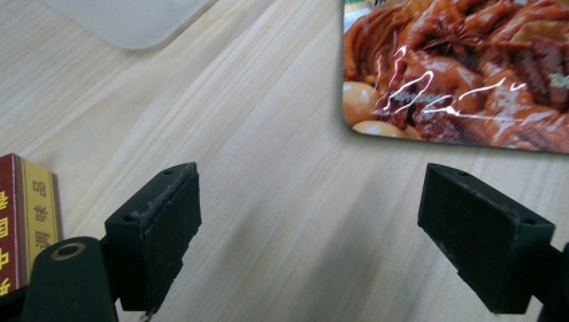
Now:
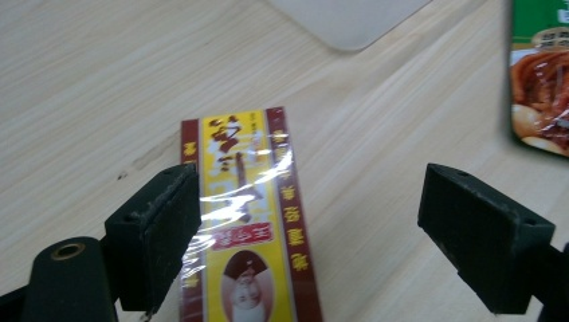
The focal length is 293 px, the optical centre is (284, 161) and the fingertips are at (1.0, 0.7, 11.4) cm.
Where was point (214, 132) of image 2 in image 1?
out of view
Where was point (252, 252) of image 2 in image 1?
out of view
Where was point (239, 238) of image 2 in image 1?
out of view
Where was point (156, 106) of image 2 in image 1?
out of view
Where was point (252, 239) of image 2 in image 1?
out of view
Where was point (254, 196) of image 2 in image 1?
out of view
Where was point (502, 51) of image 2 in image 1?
[337, 16]
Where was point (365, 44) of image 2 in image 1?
[168, 36]
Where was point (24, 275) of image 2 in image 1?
out of view
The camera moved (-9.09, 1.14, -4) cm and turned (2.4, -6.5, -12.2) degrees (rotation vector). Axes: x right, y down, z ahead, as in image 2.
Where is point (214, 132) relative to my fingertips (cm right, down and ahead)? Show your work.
Same point in image 1: out of view, so can't triangulate
Depth: about 16.1 cm
Right of the camera = (x - centre x) * depth / focal length = (214 - 284) * 16.1 / 293 = -3.8 cm
Down from the camera = (y - centre y) * depth / focal length = (132 - 161) * 16.1 / 293 = -1.6 cm
Offset = (right, down, depth) - fingertips = (-3.8, -1.6, 16.1) - (1.0, 0.7, 11.4) = (-4.8, -2.3, 4.7) cm
Is that point where the fingertips would close? no
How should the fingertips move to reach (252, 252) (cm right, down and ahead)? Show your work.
Same point in image 1: out of view, so can't triangulate
Depth: about 13.3 cm
Right of the camera = (x - centre x) * depth / focal length = (252 - 284) * 13.3 / 293 = -1.5 cm
Down from the camera = (y - centre y) * depth / focal length = (252 - 161) * 13.3 / 293 = 4.1 cm
Offset = (right, down, depth) - fingertips = (-1.5, 4.1, 13.3) - (1.0, 0.7, 11.4) = (-2.5, 3.4, 1.9) cm
Is that point where the fingertips would close? no
